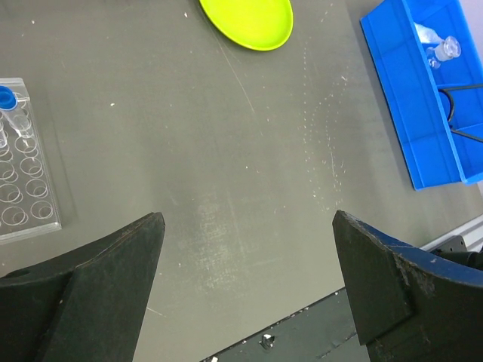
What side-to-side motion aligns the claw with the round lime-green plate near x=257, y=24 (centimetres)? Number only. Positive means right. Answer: +1.3
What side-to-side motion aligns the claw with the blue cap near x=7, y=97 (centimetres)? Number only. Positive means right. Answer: -16.4
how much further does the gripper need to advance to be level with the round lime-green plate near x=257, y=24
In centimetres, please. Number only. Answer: 36.2
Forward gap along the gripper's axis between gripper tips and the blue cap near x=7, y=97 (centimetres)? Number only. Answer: 8.9
